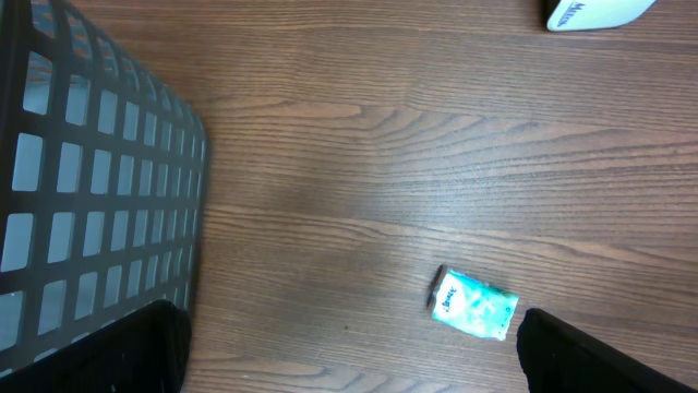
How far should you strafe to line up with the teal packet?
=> Right 4.7 inches
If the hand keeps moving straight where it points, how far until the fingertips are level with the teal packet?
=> Approx. 7.5 inches
